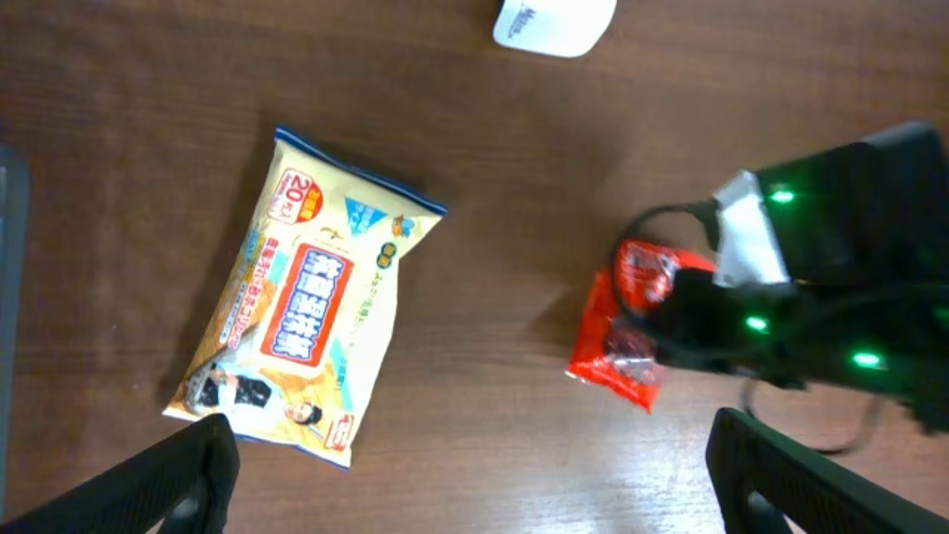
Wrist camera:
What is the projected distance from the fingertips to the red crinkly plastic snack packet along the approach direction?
Close to 25.3 centimeters.
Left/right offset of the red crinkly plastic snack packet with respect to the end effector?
Looks like 11.5 centimeters right.
